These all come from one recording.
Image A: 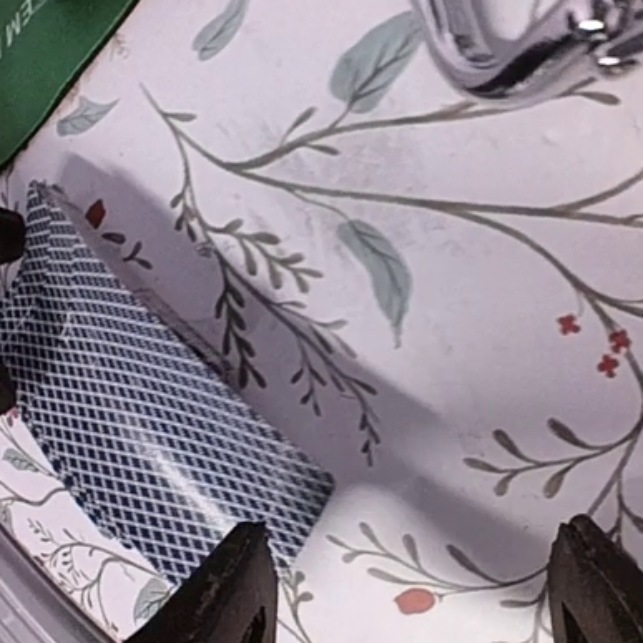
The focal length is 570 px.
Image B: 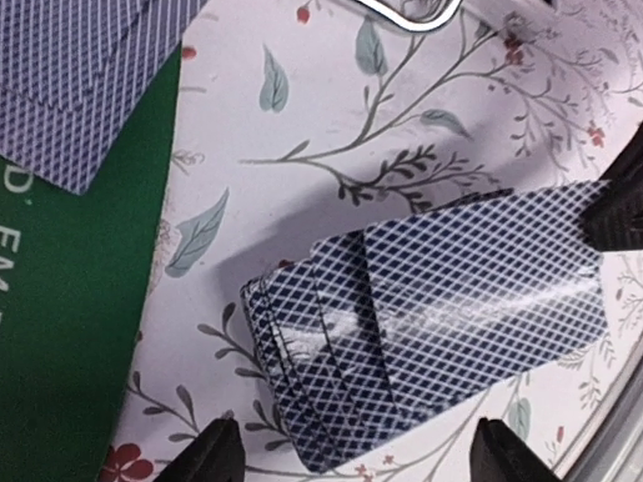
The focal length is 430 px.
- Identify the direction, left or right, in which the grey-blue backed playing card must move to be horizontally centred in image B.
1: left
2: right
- 1
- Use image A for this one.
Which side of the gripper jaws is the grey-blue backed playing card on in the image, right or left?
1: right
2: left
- 2
